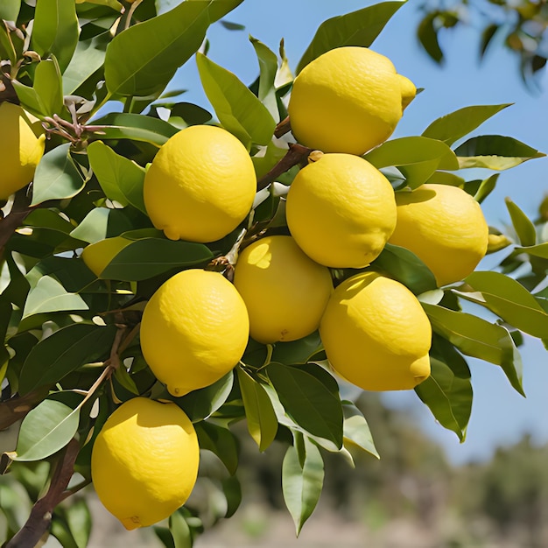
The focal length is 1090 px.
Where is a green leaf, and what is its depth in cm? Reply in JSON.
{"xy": [154, 258], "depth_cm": 65.4}
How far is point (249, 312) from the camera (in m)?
0.663
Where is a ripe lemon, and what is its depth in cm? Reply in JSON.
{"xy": [145, 462], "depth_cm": 64.3}
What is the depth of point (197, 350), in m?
0.628
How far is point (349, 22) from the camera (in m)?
0.738
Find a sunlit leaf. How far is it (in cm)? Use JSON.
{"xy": [302, 482], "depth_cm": 80.7}
